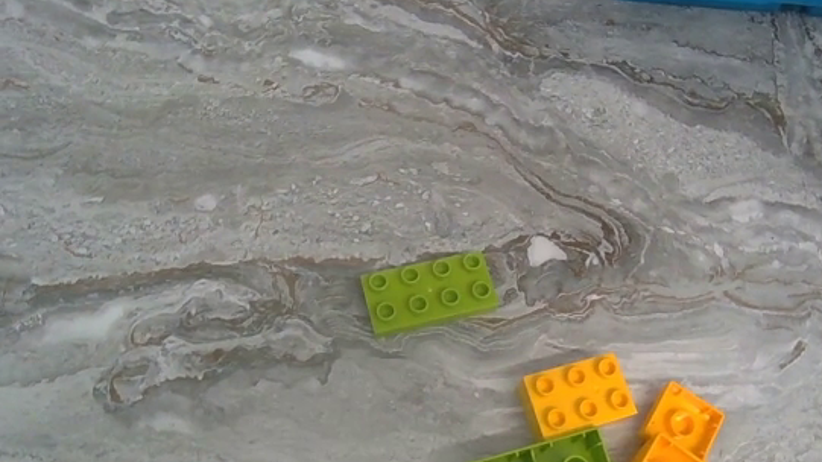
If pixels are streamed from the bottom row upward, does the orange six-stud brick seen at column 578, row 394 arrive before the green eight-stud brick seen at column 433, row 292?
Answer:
yes
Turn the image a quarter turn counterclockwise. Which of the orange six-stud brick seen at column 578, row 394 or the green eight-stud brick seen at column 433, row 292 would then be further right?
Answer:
the orange six-stud brick
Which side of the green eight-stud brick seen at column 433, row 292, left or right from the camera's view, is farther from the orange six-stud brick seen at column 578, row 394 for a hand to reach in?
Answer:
left
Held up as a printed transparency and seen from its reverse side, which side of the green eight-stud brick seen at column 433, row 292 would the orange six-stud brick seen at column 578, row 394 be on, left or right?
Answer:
left
